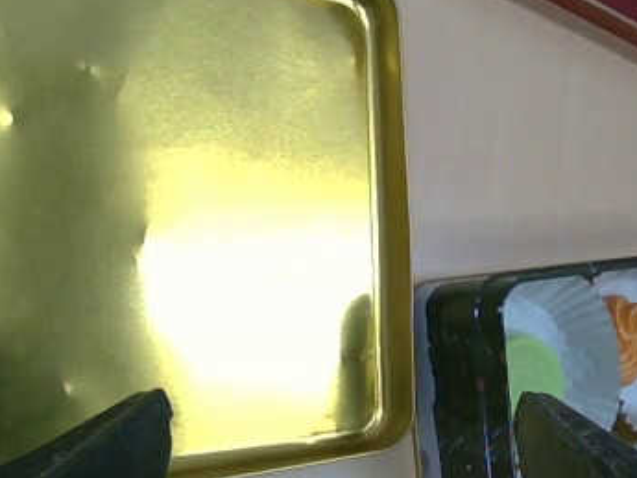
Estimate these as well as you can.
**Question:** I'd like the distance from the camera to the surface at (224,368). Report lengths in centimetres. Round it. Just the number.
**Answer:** 24

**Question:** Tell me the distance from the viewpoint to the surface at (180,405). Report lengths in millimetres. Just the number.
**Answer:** 233

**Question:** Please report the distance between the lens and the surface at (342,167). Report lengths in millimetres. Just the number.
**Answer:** 270

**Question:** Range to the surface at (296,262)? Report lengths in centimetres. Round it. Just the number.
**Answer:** 26

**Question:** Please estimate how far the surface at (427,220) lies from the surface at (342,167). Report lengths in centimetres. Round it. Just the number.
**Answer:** 4

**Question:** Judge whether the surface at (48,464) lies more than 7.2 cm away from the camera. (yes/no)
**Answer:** yes

